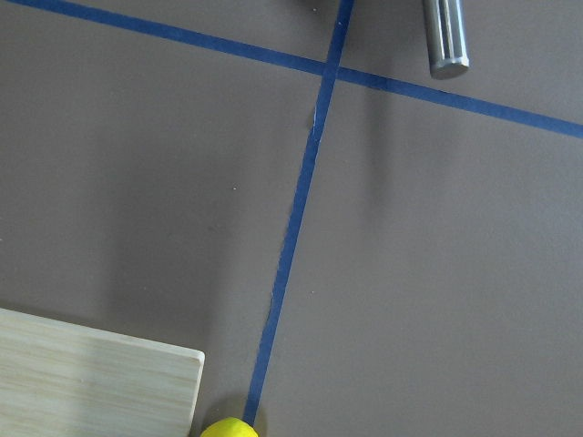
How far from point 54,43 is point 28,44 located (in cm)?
1.9

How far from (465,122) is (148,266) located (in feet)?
0.90

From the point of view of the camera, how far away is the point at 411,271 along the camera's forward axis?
0.34 m

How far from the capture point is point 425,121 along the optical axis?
1.089 feet

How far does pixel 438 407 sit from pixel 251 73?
30.8 centimetres

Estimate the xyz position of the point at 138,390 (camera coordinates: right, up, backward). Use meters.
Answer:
(-0.120, -0.135, -0.327)

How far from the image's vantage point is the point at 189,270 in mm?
334

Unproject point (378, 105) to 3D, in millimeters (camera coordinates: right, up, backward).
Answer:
(67, 88, -330)

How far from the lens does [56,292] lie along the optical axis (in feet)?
1.09

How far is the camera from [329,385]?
342 millimetres

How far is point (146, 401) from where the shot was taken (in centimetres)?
32.8

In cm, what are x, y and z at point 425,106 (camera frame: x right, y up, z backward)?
(10.5, 8.8, -33.1)

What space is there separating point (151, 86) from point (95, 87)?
0.142 ft

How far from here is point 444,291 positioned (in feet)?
1.12

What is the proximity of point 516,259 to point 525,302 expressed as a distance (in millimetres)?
37

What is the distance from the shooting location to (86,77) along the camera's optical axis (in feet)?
1.06

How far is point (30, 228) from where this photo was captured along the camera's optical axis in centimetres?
32.9

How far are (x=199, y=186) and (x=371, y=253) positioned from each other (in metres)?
0.15
